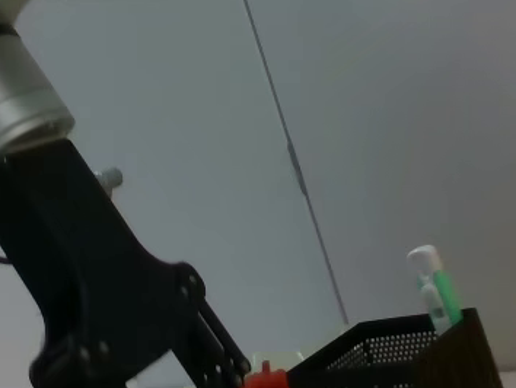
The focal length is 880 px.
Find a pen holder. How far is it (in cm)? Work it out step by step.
Position in the image: (394, 375)
Endpoints: (290, 371), (496, 371)
Size in pixels = 496 − 290 = 206 px
Actual size ≈ 9.8 cm
Depth = focal length × actual size / size in pixels = 880 × 9.8 / 206 = 41.9 cm
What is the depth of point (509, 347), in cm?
67.8
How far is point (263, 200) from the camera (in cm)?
82.1
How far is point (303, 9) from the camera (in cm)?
75.6
